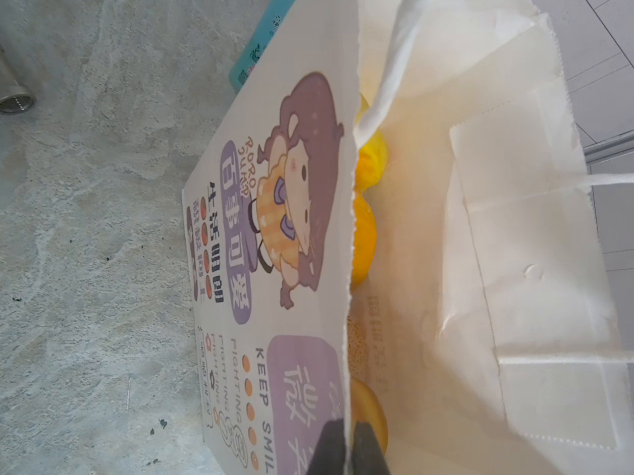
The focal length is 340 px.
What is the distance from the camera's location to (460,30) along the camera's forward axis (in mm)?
147

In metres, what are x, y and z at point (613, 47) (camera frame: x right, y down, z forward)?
(0.489, -0.293, 0.511)

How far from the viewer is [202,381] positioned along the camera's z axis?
0.275 metres

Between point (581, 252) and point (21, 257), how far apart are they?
34.8 cm

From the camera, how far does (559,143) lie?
0.485 feet

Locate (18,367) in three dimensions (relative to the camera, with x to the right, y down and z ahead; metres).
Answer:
(-0.200, 0.082, 0.247)

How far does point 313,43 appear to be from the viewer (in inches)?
4.06

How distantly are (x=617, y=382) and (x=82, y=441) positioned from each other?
333 millimetres

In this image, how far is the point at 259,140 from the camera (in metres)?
0.142

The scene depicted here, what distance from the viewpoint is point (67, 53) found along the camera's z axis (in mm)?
291

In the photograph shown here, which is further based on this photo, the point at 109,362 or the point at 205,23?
the point at 205,23

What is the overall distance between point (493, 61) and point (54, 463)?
0.361 meters

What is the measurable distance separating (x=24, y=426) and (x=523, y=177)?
343 millimetres

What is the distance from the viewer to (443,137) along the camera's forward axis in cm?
19.3

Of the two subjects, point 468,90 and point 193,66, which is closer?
point 468,90

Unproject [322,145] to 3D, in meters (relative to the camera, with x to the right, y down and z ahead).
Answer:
(0.002, -0.025, 0.099)

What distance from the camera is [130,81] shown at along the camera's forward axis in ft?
1.021

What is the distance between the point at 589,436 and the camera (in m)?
0.146

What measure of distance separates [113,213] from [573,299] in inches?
12.62

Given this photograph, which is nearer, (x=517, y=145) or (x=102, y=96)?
(x=517, y=145)

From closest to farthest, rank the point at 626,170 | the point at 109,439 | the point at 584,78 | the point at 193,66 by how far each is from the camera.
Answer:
the point at 109,439 → the point at 193,66 → the point at 584,78 → the point at 626,170

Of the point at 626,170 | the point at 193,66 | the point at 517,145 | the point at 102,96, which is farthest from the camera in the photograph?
the point at 626,170

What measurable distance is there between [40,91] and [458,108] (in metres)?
0.307
